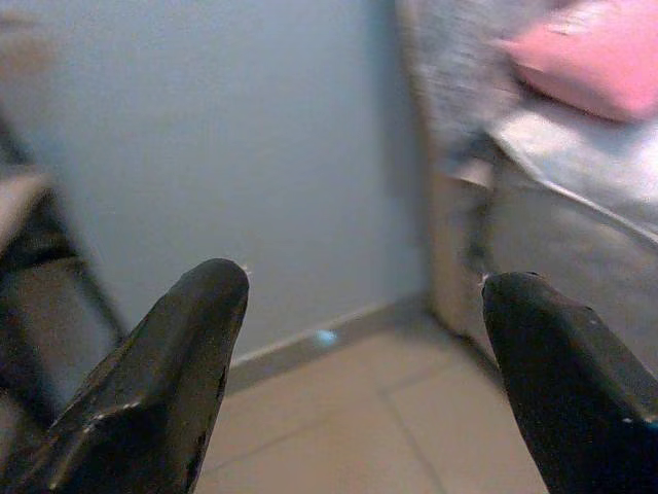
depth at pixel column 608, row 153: 58cm.
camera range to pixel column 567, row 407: 7cm.
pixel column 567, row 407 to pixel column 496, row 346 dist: 3cm.
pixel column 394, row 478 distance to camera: 84cm.
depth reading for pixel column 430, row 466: 84cm.
